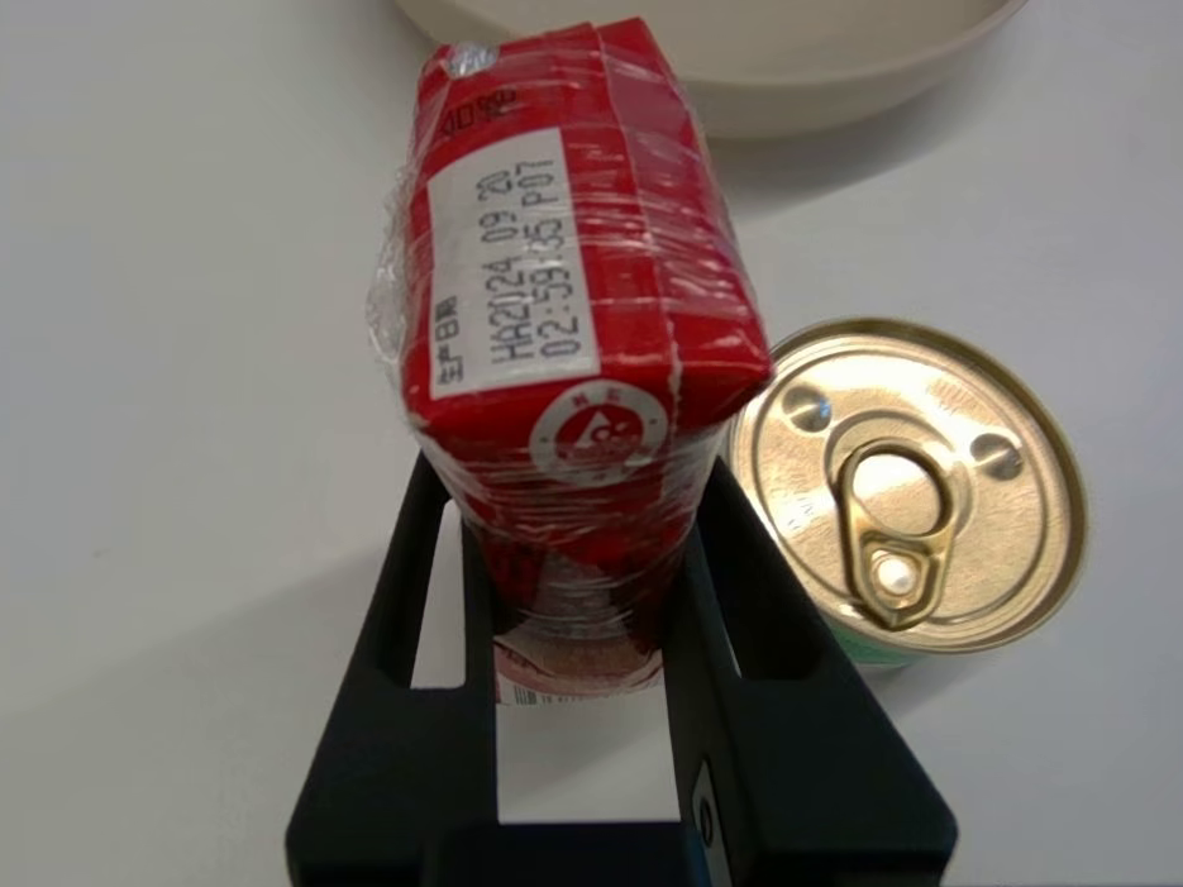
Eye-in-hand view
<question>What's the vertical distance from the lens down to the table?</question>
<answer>0.167 m</answer>
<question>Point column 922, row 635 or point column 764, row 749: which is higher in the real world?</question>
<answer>point column 764, row 749</answer>
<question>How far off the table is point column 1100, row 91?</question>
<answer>0.000 m</answer>
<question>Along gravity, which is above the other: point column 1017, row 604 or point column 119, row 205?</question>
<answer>point column 1017, row 604</answer>
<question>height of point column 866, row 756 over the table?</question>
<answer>0.097 m</answer>
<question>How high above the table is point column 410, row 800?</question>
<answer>0.094 m</answer>
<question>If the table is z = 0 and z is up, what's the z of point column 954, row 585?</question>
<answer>0.033 m</answer>
